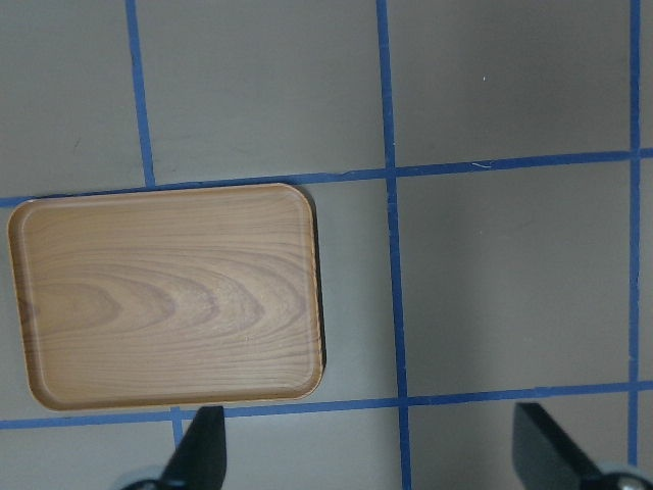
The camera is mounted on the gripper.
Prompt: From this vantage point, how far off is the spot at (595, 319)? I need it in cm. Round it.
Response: 49 cm

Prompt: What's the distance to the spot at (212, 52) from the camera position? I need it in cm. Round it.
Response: 47 cm

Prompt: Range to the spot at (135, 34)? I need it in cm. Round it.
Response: 46 cm

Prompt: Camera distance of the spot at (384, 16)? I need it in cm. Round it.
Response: 46 cm

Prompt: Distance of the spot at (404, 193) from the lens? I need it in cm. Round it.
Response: 48 cm

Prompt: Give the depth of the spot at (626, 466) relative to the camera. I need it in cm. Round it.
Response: 51 cm

